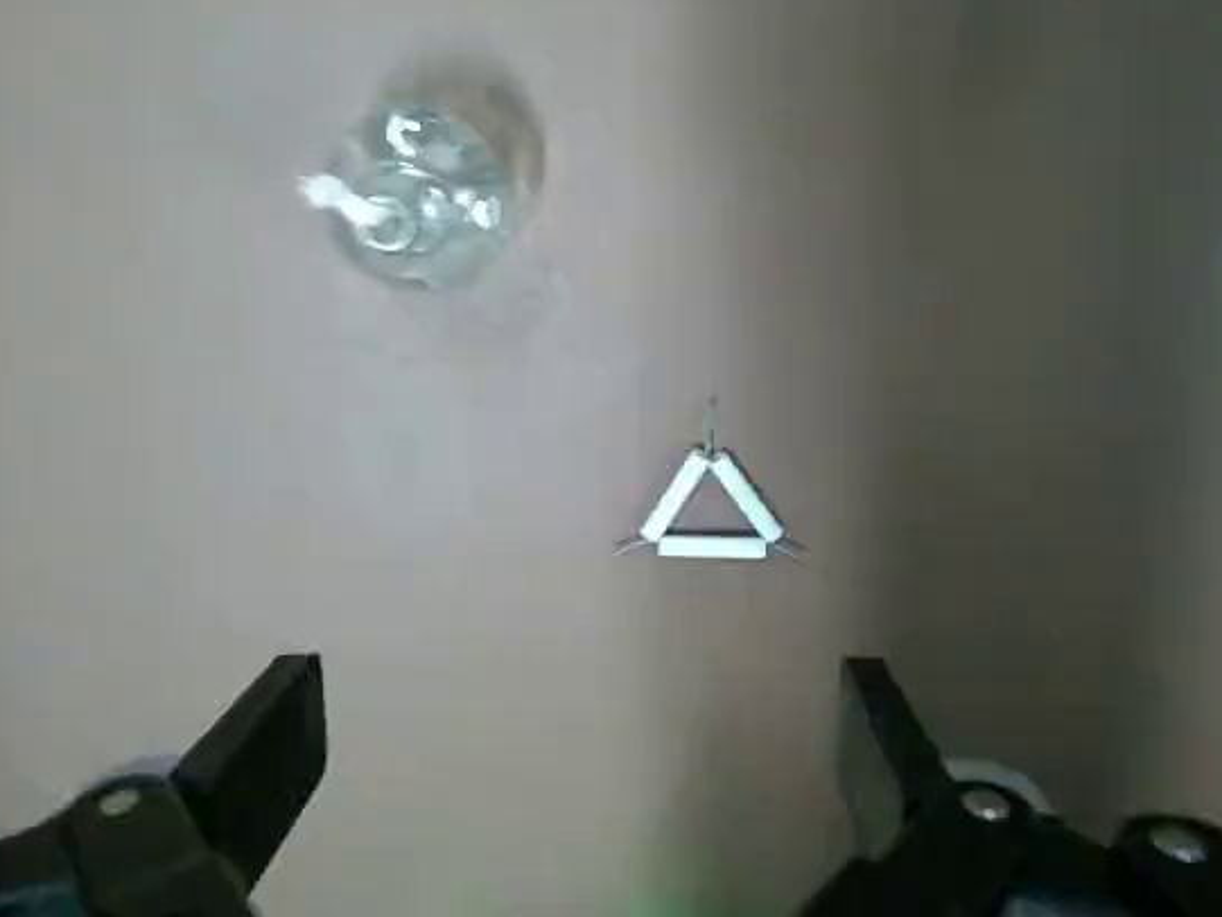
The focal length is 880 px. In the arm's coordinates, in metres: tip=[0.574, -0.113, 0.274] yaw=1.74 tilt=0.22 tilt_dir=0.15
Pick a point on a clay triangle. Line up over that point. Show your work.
Clay triangle: at (714, 552)
Going straight down, the gripper lands at: (628, 296)
Offset right in the image ≈ 0.044 m
Offset up in the image ≈ -0.139 m
Image right, in the arm's axes = (cos(yaw), sin(yaw)) = (cos(1.74), sin(1.74)) = (-0.168, 0.986)
Image up, in the arm's axes = (-sin(yaw), cos(yaw)) = (-0.986, -0.168)
Move = offset right × image right + offset up × image up = 0.044 × (-0.168, 0.986) + (-0.139) × (-0.986, -0.168) = (0.130, 0.067) m
New position = tip + move = (0.574, -0.113) + (0.130, 0.067) = (0.704, -0.046) m
Distance to move = √(0.130² + 0.067²) = 0.146 m
Lined up already (within 0.02 m)? 0.146 ≥ 0.02, so no
